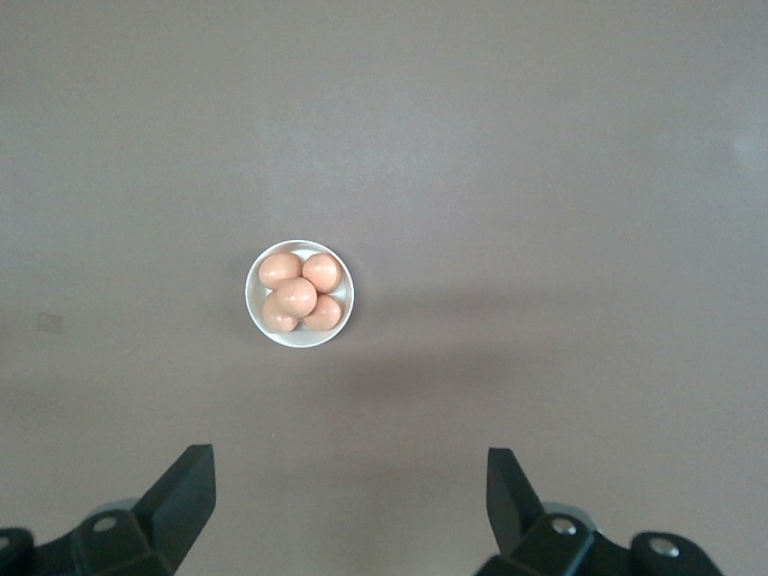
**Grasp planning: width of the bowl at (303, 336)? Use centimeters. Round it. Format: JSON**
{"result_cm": 12}

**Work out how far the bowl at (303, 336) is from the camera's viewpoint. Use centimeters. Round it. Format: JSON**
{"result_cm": 53}

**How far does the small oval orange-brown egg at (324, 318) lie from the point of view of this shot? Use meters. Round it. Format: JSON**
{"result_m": 0.51}

